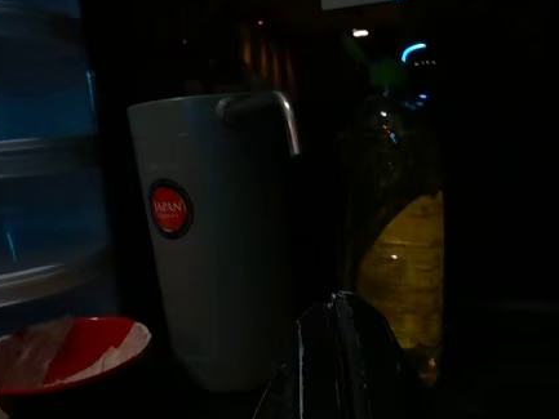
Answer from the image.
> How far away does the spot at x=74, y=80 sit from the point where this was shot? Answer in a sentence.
It's 530 millimeters away.
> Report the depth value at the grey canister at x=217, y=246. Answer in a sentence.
I'd say 418 millimeters.
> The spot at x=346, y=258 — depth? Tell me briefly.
Maybe 454 millimeters.
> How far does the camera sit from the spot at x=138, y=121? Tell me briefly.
Close to 430 millimeters.
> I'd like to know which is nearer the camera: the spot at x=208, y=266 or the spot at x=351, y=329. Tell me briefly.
Going with the spot at x=351, y=329.
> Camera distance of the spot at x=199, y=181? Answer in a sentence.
Its depth is about 409 millimeters.
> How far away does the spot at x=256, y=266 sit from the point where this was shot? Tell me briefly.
Looks like 427 millimeters.
